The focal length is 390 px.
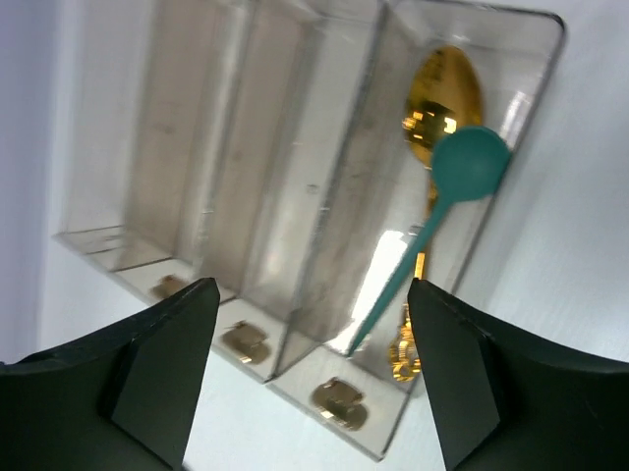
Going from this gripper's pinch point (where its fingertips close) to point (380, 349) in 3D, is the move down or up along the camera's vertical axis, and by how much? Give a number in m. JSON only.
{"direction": "down", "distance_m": 0.060}

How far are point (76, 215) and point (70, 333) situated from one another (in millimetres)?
151

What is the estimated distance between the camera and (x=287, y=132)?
0.282 metres

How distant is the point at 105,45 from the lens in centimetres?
37.0

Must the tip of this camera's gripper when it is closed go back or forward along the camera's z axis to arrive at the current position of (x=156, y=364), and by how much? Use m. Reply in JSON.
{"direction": "back", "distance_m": 0.053}

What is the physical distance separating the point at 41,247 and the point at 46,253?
0.053 feet

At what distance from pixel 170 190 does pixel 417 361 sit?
25.1cm

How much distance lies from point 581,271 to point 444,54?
0.135m

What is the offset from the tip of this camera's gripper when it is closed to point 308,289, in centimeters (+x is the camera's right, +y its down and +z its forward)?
(-0.2, 1.3, 8.4)

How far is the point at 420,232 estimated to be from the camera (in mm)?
238

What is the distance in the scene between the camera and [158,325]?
97 millimetres

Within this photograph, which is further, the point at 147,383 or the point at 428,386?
the point at 428,386

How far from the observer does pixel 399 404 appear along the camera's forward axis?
25.7 cm

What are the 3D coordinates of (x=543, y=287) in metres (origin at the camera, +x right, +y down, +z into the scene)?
(0.130, 0.030, 0.214)

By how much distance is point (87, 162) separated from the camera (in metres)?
0.408

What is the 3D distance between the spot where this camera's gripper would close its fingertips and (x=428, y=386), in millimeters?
53

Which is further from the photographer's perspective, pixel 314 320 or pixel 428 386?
pixel 314 320

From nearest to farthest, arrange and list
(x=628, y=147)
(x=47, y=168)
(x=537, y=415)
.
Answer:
(x=537, y=415) < (x=628, y=147) < (x=47, y=168)

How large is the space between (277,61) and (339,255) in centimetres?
14.7

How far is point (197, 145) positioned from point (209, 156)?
1.6 cm

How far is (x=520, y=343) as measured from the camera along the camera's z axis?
82mm

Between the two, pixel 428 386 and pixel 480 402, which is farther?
pixel 428 386

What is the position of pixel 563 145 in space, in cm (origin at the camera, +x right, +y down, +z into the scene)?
(13.3, -4.6, 20.1)

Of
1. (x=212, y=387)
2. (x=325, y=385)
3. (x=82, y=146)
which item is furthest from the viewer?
(x=82, y=146)

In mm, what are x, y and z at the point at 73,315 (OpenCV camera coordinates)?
(-287, 99, 463)

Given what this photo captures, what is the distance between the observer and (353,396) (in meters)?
0.254

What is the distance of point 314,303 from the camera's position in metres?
0.251
